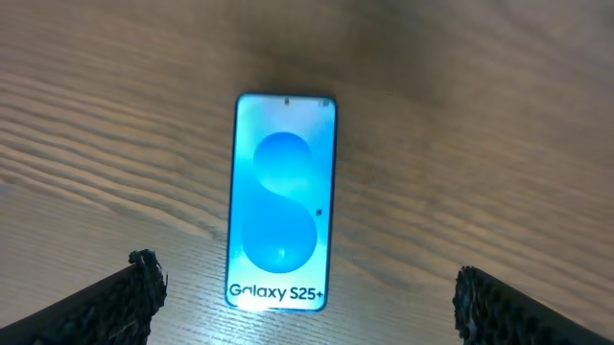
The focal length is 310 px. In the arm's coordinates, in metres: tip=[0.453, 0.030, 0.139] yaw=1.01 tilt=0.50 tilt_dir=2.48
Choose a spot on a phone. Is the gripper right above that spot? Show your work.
Phone: pixel (280, 217)
Spot straight below the gripper: (297, 227)
Offset right in the picture ≈ -0.012 m
Offset up in the picture ≈ 0.008 m
Picture right, in the arm's axes = (cos(yaw), sin(yaw)) = (cos(1.01), sin(1.01)) = (0.532, 0.847)
Picture up, in the arm's axes = (-sin(yaw), cos(yaw)) = (-0.847, 0.532)
Move = offset right × picture right + offset up × picture up = -0.012 × (0.532, 0.847) + 0.008 × (-0.847, 0.532) = (-0.013, -0.006) m
Target = tip + move = (0.453, 0.030) + (-0.013, -0.006) = (0.440, 0.024) m
Length of the move = √((-0.013)² + (-0.006)²) = 0.014 m
Lined up (within 0.02 m)? 0.014 < 0.02, so yes
